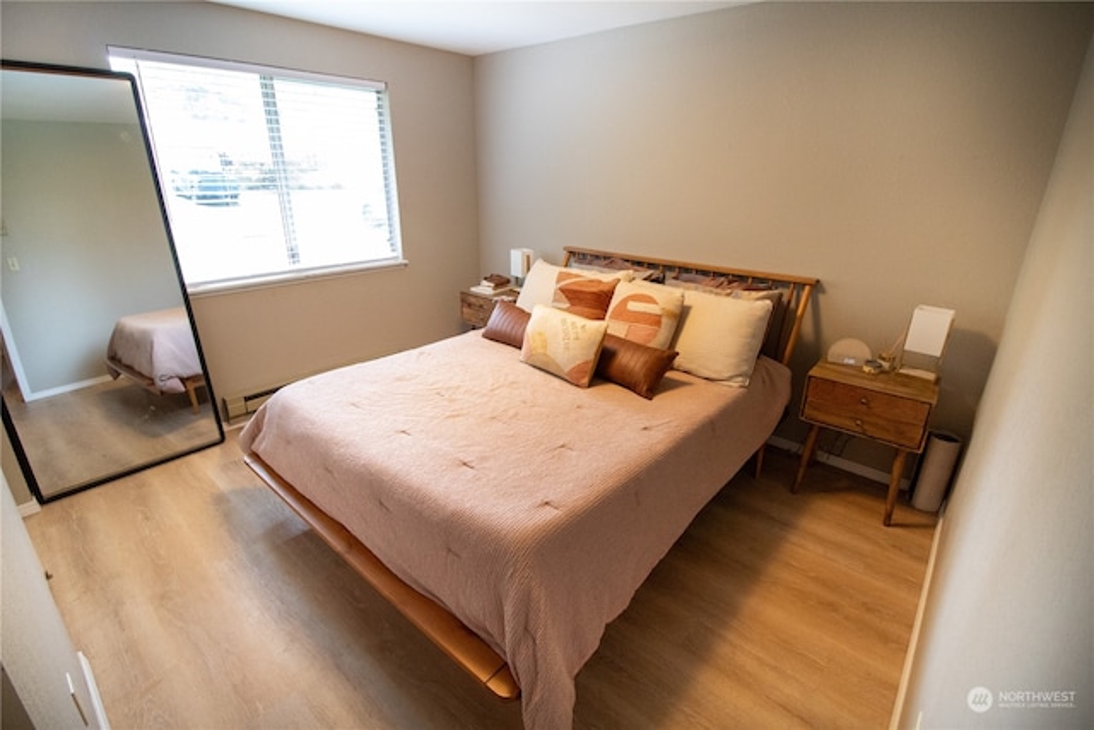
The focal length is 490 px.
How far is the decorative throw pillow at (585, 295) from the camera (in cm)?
267.2
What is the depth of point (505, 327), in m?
2.790
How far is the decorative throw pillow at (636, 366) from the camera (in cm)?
222.9
